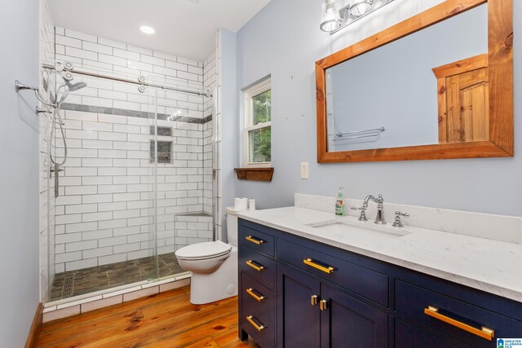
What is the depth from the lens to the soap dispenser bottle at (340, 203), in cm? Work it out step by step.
Edge pixels: (340, 187), (340, 215)
True span across the view ≈ 17.5 cm
Span in the image = 215 - 187 = 28 px
Focal length ≈ 250 px
Depth = focal length × true span / span in the image = 250 × 17.5 / 28 = 156.2 cm
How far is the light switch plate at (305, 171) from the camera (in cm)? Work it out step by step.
Edge pixels: (304, 162), (304, 179)
True span across the view ≈ 13.3 cm
Span in the image = 179 - 162 = 17 px
Depth = focal length × true span / span in the image = 250 × 13.3 / 17 = 195.6 cm
